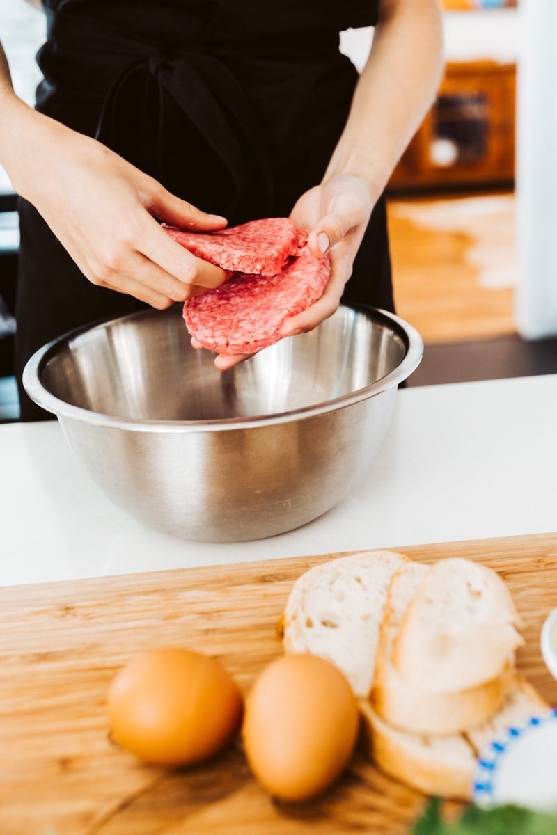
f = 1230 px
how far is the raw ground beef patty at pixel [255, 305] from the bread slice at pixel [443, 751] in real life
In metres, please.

I get 0.337 metres.

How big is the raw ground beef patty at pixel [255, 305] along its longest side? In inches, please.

3.9 inches.

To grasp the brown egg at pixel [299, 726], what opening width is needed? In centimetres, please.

5.1 centimetres

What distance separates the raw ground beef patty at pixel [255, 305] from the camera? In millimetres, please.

Looks like 802 millimetres.

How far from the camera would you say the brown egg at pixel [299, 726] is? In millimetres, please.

I'd estimate 553 millimetres.

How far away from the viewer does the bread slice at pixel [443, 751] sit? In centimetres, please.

It's about 57.2 centimetres away.

